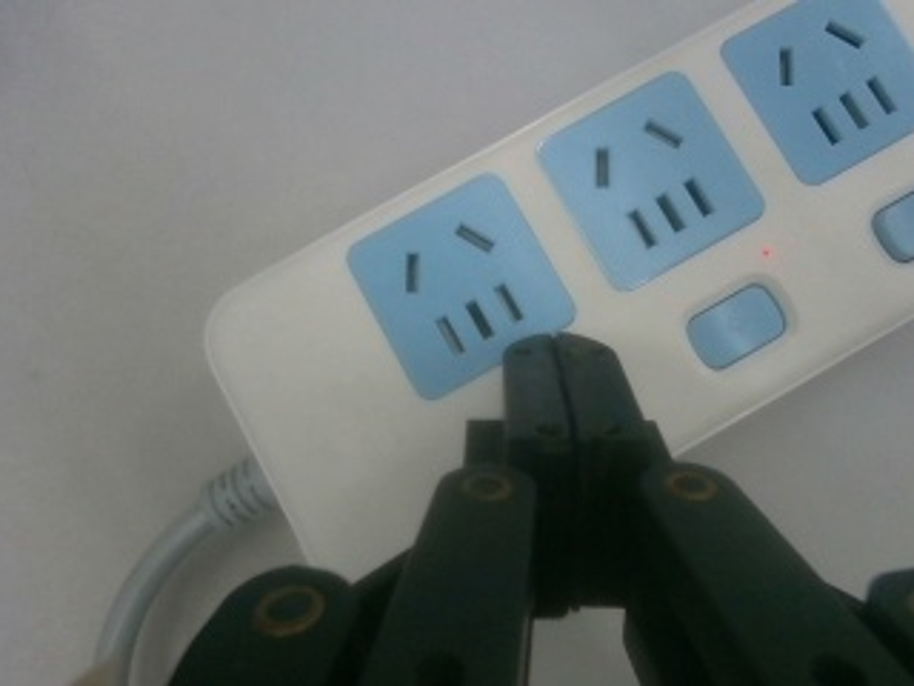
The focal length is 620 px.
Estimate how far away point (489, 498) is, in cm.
7.0
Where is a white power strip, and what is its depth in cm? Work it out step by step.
Location: (804, 175)
Edge pixels: (553, 112), (724, 425)
Apparent span = √((724 - 553)² + (425 - 112)²) = 357 px
Physical span ≈ 6.9 cm
Depth = focal length × physical span / apparent span = 620 × 6.9 / 357 = 12.0 cm
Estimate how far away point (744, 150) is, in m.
0.121
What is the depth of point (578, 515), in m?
0.079
